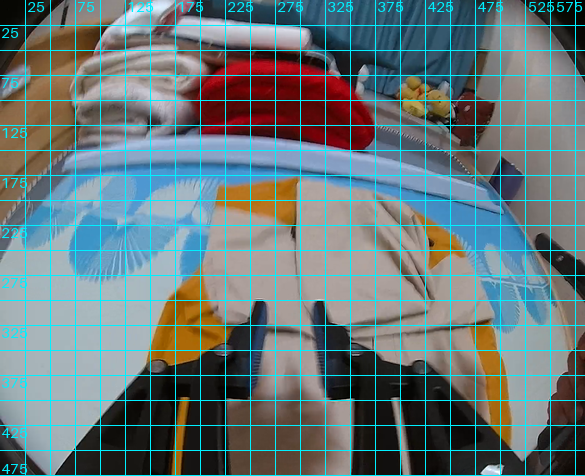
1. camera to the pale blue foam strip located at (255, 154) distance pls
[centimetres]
55 cm
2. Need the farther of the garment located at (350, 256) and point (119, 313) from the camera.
the garment located at (350, 256)
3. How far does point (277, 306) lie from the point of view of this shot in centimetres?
30 cm
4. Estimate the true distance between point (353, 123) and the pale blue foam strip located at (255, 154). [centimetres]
31 cm
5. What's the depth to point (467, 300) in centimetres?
33 cm
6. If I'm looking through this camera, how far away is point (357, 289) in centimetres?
32 cm
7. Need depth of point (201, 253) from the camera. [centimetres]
35 cm
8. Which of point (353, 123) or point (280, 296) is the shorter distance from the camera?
point (280, 296)
